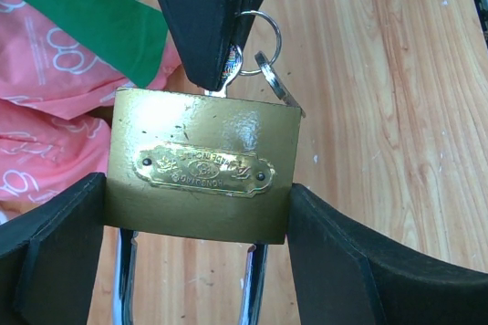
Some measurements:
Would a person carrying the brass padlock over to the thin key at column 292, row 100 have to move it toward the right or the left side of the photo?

right

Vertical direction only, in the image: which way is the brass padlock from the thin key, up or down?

down

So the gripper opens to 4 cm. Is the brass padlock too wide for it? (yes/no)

yes

